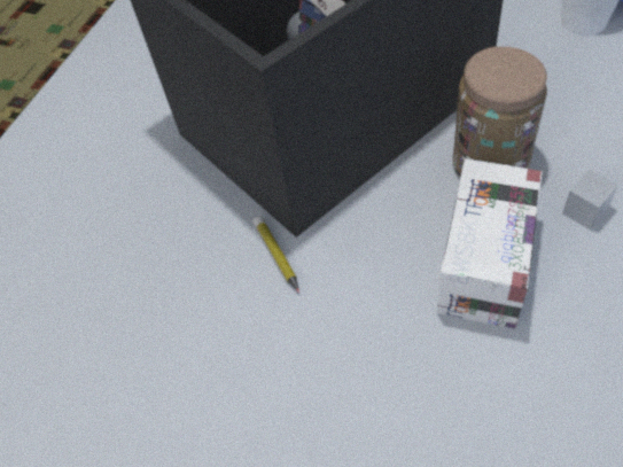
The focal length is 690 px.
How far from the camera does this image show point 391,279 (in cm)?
65.0

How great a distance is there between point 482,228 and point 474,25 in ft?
0.74

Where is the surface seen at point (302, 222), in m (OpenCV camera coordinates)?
(-0.009, -0.011, 0.677)

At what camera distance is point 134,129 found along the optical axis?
0.80 m

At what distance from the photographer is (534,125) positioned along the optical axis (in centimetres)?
62.4

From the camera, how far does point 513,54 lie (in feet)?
2.04

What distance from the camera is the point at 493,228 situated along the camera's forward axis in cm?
58.4

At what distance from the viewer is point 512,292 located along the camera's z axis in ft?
1.84

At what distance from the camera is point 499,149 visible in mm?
638

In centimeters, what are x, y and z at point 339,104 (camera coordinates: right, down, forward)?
(2.4, -11.2, 60.1)

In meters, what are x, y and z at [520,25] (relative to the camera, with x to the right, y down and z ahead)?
(0.258, -0.257, 0.834)

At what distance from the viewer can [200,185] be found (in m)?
0.74

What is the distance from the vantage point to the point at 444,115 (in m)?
0.75
